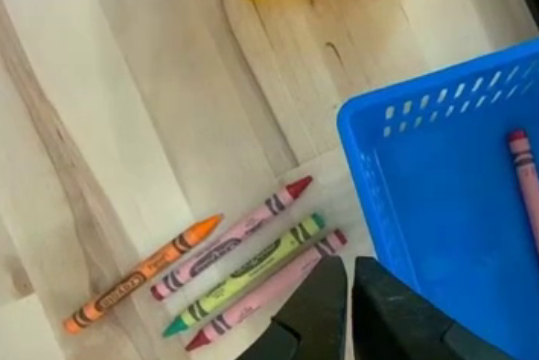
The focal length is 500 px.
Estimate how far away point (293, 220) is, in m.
0.233
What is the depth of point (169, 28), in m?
0.238
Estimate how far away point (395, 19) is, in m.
0.232
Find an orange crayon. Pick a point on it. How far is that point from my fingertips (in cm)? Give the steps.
Where the fingertips would meet: pixel (361, 288), depth ~ 10.9 cm
Orange crayon: pixel (188, 240), depth ~ 23.3 cm
Forward = object depth - fingertip depth = 23.3 - 10.9 = 12.4 cm
Right of the fingertips ~ -7.0 cm
Down from the fingertips ~ -0.2 cm
Total distance = sqrt(forward**2 + right**2 + down**2) = sqrt(12.4**2 + (-7.0)**2 + (-0.2)**2) = 14.2 cm
